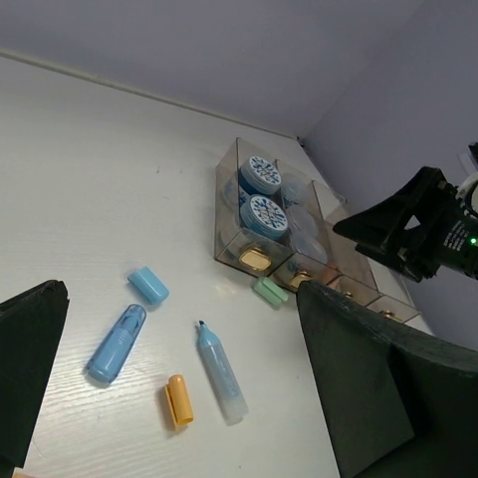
If someone blew on the blue cap at 149,286 from the side facing away from the middle of the photo, which way would it drift in the image, left or right? right
If the blue cap at 149,286 were pushed to the right in the image, would it end up nearer the photo's centre? yes
